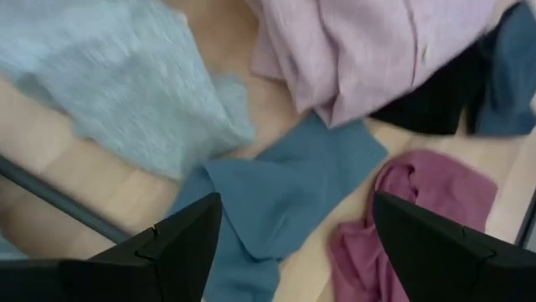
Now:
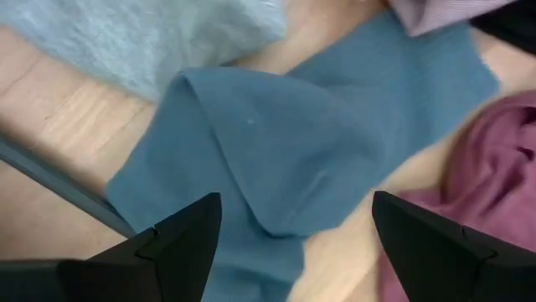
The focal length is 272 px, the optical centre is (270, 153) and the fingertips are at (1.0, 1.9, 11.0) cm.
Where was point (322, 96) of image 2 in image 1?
[280, 169]
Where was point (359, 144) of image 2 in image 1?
[305, 195]
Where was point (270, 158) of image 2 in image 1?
[250, 210]
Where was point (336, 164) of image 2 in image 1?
[292, 209]
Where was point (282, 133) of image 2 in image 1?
[256, 194]
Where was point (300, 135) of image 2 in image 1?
[267, 194]
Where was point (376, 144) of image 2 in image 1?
[315, 195]
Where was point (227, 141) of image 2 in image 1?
[223, 201]
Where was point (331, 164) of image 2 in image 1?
[289, 210]
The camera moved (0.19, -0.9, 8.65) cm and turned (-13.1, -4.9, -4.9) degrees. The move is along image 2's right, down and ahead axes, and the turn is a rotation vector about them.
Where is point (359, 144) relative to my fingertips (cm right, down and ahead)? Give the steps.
In image 1: (305, 195)
Lens distortion: small
With the camera's turn undone = (305, 195) rotated by (13.1, 4.9, 4.9) degrees = (327, 136)
Disparity in x = 327 - 359 = -32 px
Pixels from centre = 327 - 270 = 57 px
Depth = (focal length * move right - pixels from centre * move ahead) / disparity = (272 * 0.19 - 57 * 8.65) / (-32) = (51.68 - 493.05) / (-32) = -441.37 / (-32) = 13.8 cm
Right of the camera = (x - centre x) * depth / focal length = (359 - 270) * 13.8 / 272 = 4.5 cm
Down from the camera = (y - centre y) * depth / focal length = (144 - 153) * 13.8 / 272 = -0.5 cm
From the fingertips = (right, down, depth) - fingertips = (4.5, -0.5, 13.8) - (1.0, 1.9, 11.0) = (3.5, -2.4, 2.8) cm
Is that point where the fingertips would close? no
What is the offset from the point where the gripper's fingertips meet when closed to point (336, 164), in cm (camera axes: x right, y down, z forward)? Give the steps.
In image 1: (292, 209)
Lens distortion: small
With the camera's turn undone = (292, 209) rotated by (13.1, 4.9, 4.9) degrees = (313, 149)
Disparity in x = 313 - 336 = -23 px
Pixels from centre = 313 - 270 = 43 px
Depth = (focal length * move right - pixels from centre * move ahead) / disparity = (272 * 0.19 - 43 * 8.65) / (-23) = (51.68 - 371.95) / (-23) = -320.27 / (-23) = 13.9 cm
Right of the camera = (x - centre x) * depth / focal length = (336 - 270) * 13.9 / 272 = 3.4 cm
Down from the camera = (y - centre y) * depth / focal length = (164 - 153) * 13.9 / 272 = 0.6 cm
From the fingertips = (right, down, depth) - fingertips = (3.4, 0.6, 13.9) - (1.0, 1.9, 11.0) = (2.4, -1.3, 2.9) cm
Is that point where the fingertips would close? no
